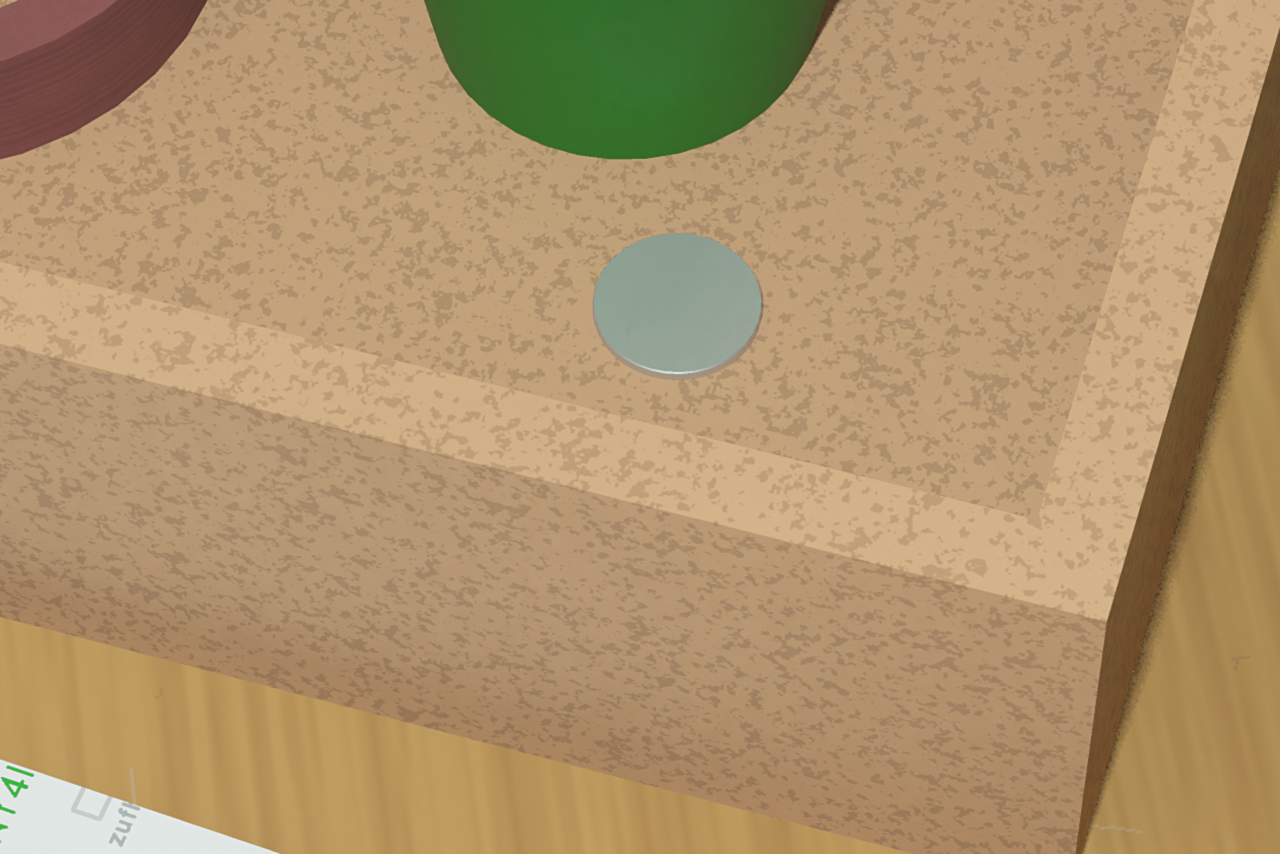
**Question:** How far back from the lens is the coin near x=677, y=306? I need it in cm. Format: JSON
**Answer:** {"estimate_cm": 80.5}

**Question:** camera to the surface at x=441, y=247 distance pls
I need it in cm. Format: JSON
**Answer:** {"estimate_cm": 81.3}

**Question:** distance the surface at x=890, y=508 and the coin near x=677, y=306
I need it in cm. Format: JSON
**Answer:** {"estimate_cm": 10.8}

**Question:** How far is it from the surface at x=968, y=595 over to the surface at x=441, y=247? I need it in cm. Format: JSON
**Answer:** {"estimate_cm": 14.3}

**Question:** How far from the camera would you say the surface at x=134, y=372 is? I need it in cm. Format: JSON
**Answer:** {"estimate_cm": 71.5}

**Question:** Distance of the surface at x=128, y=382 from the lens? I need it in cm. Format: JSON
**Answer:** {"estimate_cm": 71.6}

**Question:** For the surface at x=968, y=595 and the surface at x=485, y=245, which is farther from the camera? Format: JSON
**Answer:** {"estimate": "surface at x=485, y=245"}

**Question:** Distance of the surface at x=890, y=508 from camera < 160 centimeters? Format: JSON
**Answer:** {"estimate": true}

